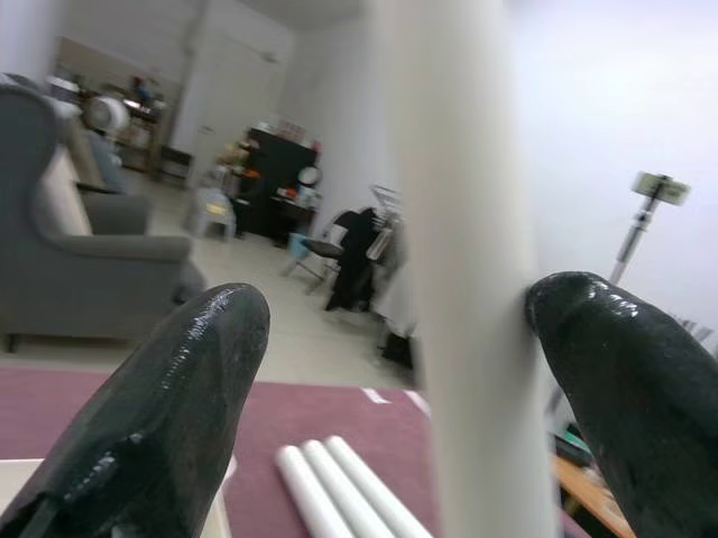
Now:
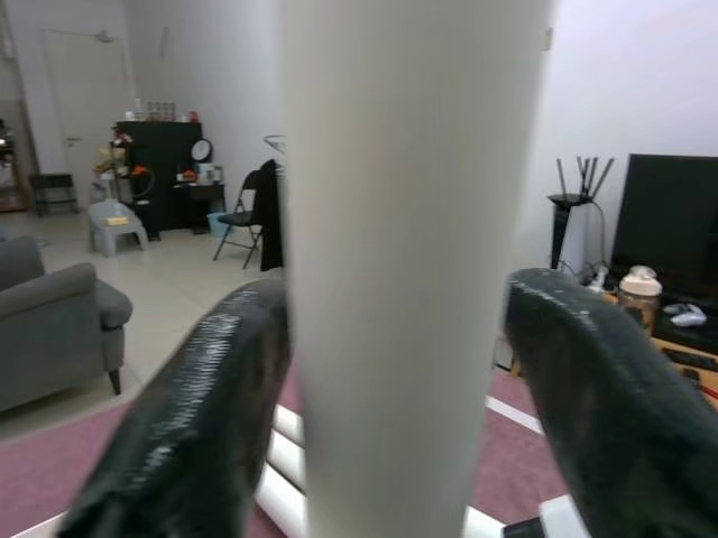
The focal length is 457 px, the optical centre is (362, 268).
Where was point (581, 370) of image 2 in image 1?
on the gripper
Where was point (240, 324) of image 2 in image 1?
on the gripper
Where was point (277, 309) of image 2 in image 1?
on the gripper
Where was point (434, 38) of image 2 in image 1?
out of view
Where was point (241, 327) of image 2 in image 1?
on the gripper
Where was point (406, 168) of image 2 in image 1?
out of view
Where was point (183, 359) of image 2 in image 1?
on the gripper
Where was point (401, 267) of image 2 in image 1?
out of view
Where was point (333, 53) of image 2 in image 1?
out of view
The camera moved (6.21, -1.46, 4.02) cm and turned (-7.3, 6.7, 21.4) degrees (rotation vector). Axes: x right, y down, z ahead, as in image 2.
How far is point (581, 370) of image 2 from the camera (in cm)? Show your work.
Same point in image 1: it moves with the camera, so can't triangulate
Depth ≈ 6.8 cm
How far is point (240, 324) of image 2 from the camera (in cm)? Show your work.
Same point in image 1: it moves with the camera, so can't triangulate
Depth ≈ 7.3 cm
